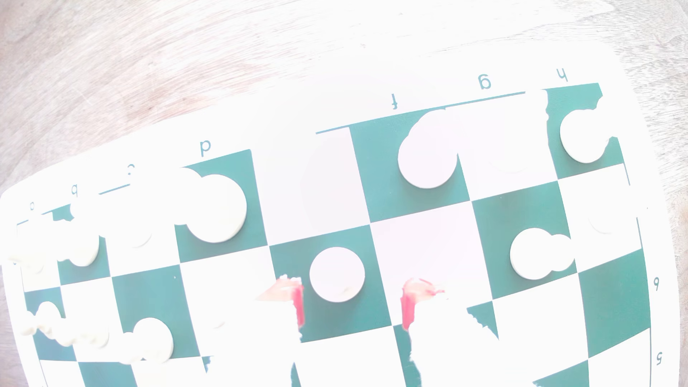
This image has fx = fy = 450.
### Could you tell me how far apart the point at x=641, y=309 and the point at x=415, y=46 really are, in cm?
approximately 14.8 cm

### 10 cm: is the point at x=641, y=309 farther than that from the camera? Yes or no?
yes

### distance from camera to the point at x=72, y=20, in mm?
approximately 180 mm

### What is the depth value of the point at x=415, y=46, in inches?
approximately 6.6 in

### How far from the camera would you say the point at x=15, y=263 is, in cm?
approximately 16.1 cm

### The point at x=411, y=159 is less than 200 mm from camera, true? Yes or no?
yes

